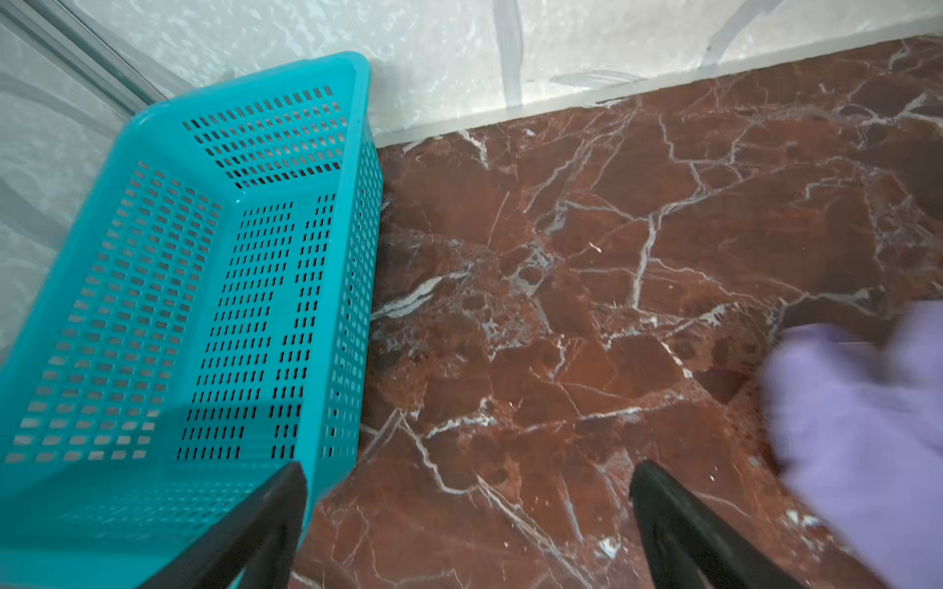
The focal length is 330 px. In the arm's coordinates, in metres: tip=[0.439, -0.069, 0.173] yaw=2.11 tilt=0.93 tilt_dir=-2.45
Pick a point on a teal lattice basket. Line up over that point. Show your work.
Teal lattice basket: at (204, 306)
Spot straight below the gripper: (512, 472)
Offset right in the image: about -0.314 m
Offset up in the image: about 0.148 m
Image right, in the arm's axes = (cos(yaw), sin(yaw)) = (cos(2.11), sin(2.11)) = (-0.513, 0.858)
Image up, in the arm's axes = (-sin(yaw), cos(yaw)) = (-0.858, -0.513)
Move = offset right * image right + offset up * image up = -0.314 * (-0.513, 0.858) + 0.148 * (-0.858, -0.513) = (0.034, -0.345) m
New position = tip + move = (0.439, -0.069) + (0.034, -0.345) = (0.473, -0.414) m
Distance to move = sqrt(0.034^2 + (-0.345)^2) = 0.347 m
Already lined up (within 0.02 m)? 0.347 >= 0.02, so no
